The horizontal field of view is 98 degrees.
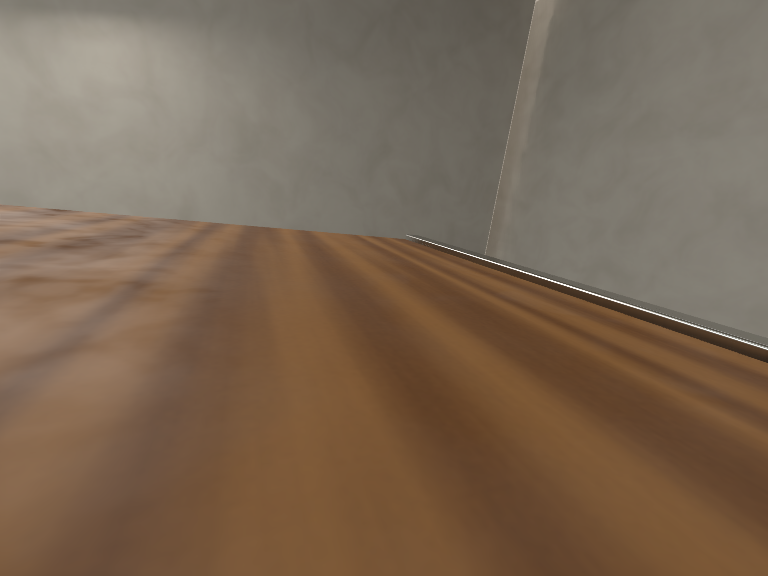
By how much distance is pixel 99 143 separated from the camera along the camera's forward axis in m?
2.47

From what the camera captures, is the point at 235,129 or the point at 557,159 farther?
the point at 557,159

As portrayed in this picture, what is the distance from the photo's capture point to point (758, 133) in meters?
2.07

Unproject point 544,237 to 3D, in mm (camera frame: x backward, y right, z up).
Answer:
(-3535, 1684, 530)

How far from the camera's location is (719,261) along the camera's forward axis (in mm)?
2229

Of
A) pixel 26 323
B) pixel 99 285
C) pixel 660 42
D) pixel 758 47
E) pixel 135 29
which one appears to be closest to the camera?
pixel 26 323

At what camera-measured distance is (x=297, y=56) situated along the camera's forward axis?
9.110 feet

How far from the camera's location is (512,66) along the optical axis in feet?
11.47

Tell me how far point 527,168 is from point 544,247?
945 millimetres

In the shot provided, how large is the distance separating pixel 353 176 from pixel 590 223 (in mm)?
2226

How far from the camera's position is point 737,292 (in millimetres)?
2145

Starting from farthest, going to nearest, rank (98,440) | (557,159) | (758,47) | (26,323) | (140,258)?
1. (557,159)
2. (758,47)
3. (140,258)
4. (26,323)
5. (98,440)

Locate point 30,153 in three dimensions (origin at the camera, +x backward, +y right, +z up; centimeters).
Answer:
(-235.4, -246.9, 93.9)

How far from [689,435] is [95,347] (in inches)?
5.41

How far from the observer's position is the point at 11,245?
15.9cm

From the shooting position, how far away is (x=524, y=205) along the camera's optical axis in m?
3.80

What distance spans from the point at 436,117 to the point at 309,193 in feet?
4.86

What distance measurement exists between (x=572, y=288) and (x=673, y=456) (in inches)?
6.51

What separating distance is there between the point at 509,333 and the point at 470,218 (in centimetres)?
388.8

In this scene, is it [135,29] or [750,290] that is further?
[135,29]

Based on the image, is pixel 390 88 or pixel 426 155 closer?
pixel 390 88

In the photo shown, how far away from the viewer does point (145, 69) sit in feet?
8.05

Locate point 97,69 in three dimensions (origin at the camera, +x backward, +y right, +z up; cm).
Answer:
(-236.1, -200.8, 153.1)
